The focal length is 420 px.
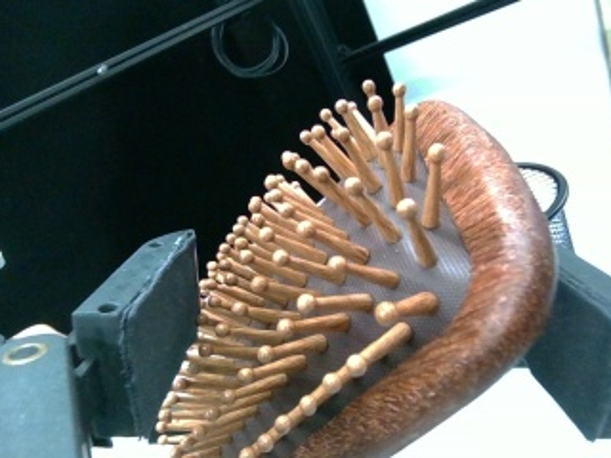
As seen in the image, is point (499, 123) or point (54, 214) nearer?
point (54, 214)

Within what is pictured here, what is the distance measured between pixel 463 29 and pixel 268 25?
0.673m

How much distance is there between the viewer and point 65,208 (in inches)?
45.75

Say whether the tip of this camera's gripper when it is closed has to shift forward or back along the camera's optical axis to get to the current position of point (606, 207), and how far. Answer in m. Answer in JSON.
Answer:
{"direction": "forward", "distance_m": 0.221}

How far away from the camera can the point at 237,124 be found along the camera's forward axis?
57.12 inches

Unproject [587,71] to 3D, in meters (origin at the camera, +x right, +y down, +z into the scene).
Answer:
(0.837, -0.469, 1.217)

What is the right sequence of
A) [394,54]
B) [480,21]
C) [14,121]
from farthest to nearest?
[394,54] > [480,21] > [14,121]

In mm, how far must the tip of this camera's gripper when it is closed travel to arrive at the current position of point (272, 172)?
1460

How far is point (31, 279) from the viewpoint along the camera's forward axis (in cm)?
114.3

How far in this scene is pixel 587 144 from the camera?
1343mm

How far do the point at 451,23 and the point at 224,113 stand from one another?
0.757 meters

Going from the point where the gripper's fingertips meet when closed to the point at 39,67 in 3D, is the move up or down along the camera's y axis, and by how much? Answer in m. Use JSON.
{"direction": "up", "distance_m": 0.431}

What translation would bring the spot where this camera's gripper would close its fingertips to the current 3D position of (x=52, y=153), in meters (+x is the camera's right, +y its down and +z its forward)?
(-0.696, -0.211, 1.010)

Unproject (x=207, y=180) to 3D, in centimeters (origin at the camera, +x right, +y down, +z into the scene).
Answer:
(-33.2, -16.5, 140.5)

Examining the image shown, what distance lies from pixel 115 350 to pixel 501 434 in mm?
225

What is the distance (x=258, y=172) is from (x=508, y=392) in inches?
52.92

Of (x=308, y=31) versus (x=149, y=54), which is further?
(x=308, y=31)

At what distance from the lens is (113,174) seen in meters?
1.224

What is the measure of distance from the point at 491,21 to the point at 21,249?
1554mm

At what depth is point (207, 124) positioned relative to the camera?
1.388 metres

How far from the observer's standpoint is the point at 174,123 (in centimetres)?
132.1

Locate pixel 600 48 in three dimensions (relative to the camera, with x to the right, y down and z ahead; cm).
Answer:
(84.0, -51.4, 116.6)

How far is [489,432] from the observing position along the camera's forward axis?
0.748 ft

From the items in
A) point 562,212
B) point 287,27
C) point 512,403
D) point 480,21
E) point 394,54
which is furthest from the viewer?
point 394,54

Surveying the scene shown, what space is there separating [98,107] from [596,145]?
5.056 ft

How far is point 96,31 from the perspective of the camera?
45.39 inches

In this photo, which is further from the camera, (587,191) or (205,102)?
(205,102)
